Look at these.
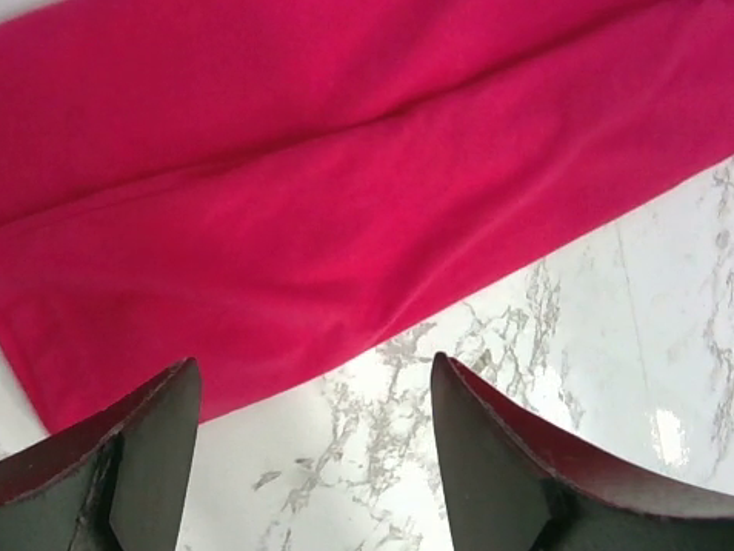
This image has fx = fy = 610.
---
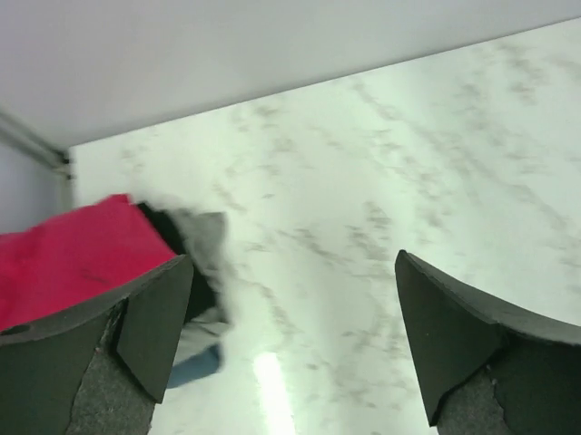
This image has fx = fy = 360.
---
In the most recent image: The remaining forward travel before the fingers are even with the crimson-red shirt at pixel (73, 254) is 13.7 cm.
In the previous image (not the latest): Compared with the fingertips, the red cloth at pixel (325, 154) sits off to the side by 0.5 cm to the right.
